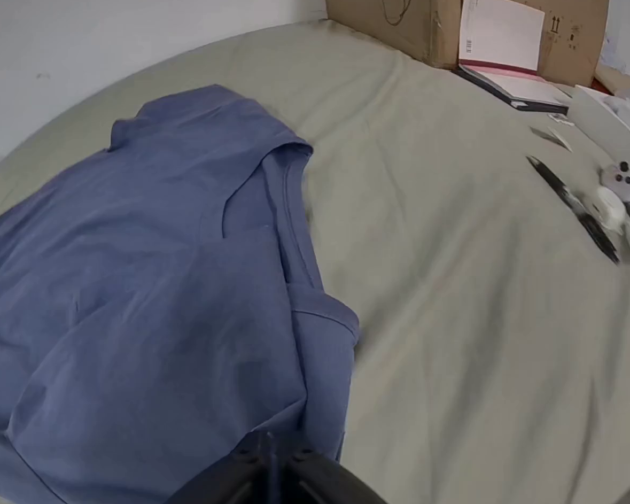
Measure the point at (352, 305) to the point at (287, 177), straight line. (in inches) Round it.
5 in
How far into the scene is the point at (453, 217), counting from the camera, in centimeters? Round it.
23 cm
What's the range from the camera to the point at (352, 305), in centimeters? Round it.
19 cm
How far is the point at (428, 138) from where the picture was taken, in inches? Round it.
12 in
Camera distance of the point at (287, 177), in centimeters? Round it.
26 cm
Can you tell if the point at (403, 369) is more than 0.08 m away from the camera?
yes
